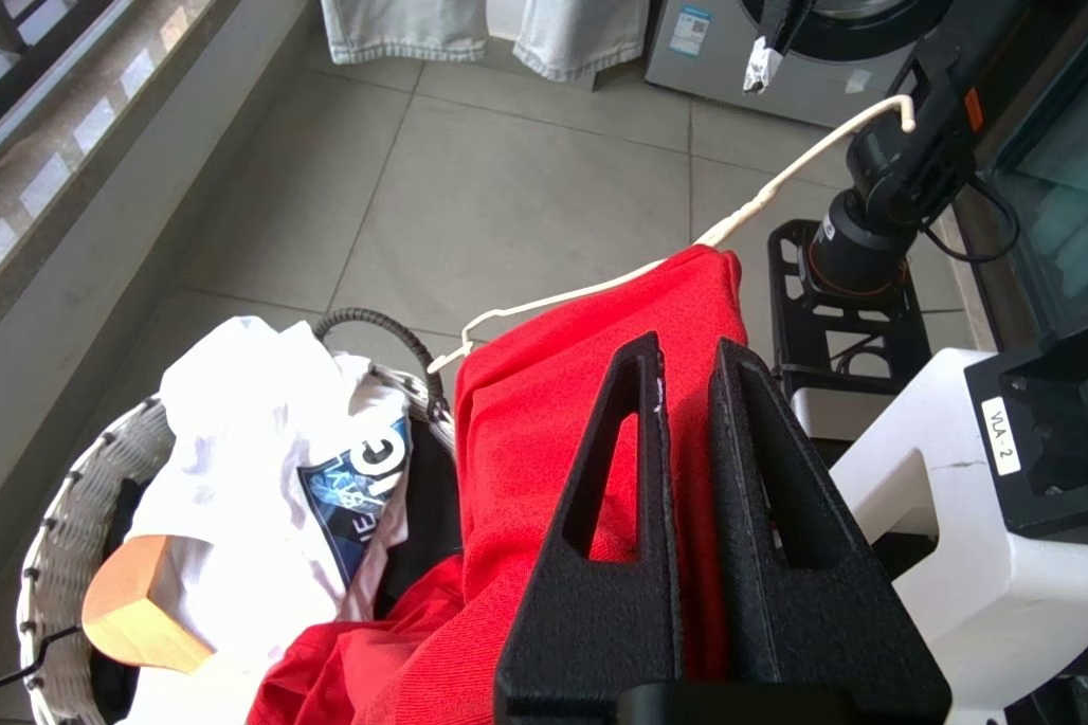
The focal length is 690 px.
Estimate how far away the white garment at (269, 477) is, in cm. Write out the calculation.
Actual size ≈ 30.2 cm
Edge pixels: (259, 680), (277, 332)
Size in the image = √((277 - 259)² + (680 - 332)²) = 348 px
Distance = focal length · actual size / size in the image = 690 · 30.2 / 348 = 59.9 cm
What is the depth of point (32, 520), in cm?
84.9
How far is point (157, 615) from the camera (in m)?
0.52
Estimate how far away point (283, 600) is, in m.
0.54
